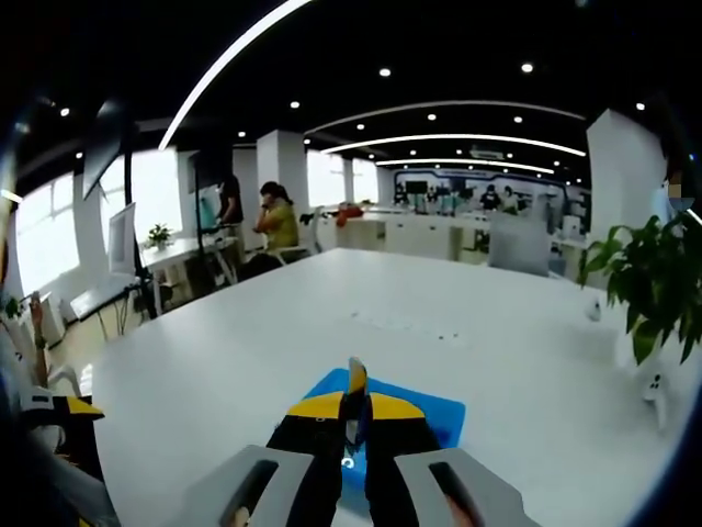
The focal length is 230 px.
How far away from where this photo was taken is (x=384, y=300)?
587 mm

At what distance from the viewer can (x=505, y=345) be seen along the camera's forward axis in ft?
1.203

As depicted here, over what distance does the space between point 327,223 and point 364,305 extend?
284.6cm

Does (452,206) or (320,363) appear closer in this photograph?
(320,363)

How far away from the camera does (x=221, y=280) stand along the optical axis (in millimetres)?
2168

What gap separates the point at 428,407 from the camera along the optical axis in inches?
8.87

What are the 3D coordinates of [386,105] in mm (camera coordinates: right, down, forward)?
(522, -2832, 2984)

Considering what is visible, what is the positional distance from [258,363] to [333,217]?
299.8 cm

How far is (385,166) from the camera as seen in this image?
18.238ft

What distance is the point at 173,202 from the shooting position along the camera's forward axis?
10.777 feet

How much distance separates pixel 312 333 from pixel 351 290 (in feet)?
0.749

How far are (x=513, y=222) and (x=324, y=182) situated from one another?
4851 mm

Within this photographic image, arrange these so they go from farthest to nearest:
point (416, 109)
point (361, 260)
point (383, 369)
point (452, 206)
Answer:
point (452, 206) → point (416, 109) → point (361, 260) → point (383, 369)

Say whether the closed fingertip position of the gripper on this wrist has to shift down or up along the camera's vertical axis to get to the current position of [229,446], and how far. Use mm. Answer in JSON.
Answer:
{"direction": "down", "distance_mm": 140}

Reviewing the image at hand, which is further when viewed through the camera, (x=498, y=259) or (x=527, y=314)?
(x=498, y=259)

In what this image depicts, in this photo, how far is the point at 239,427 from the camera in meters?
0.231

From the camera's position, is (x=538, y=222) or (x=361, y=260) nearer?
(x=361, y=260)

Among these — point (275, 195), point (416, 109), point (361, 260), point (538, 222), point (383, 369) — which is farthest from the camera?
point (416, 109)

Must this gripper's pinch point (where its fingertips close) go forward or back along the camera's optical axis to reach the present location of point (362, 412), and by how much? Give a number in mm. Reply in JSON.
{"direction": "back", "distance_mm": 36}

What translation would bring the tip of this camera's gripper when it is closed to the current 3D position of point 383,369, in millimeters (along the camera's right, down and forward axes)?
(42, 79, 222)

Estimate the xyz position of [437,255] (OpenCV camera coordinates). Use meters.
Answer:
(0.943, -0.287, 2.535)

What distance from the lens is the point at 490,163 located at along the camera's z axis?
425.3 cm

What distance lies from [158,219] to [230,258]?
2.676m

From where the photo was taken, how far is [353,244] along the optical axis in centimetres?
343.4

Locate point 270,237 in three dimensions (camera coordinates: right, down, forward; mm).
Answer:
(-777, -395, 2034)

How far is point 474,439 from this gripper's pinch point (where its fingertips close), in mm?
204

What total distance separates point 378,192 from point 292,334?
225.63 inches
